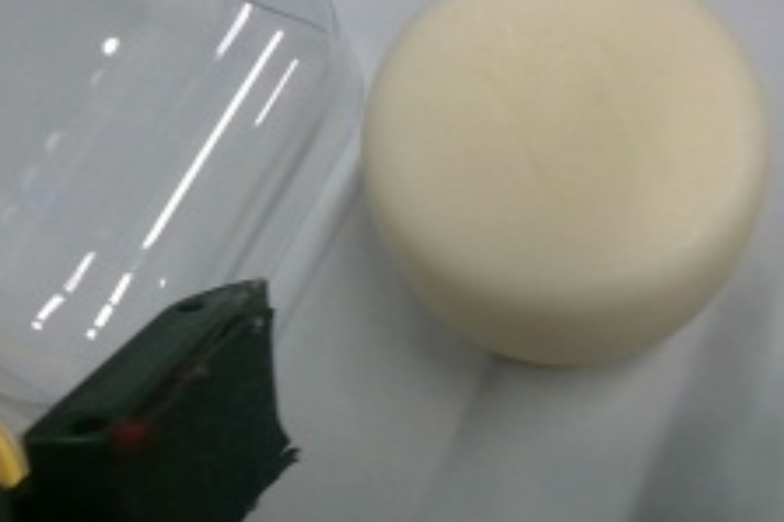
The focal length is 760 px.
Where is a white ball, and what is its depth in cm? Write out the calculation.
Pixel: (568, 120)
Edge pixels: (365, 161), (764, 161)
Size in pixels = 764 - 365 = 399 px
Physical size ≈ 5.9 cm
Distance = focal length · physical size / size in pixels = 760 · 5.9 / 399 = 11.2 cm
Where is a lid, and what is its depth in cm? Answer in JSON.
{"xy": [57, 85], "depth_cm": 16.8}
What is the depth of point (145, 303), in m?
0.149
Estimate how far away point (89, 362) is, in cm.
14.6
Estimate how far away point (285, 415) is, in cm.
14.1
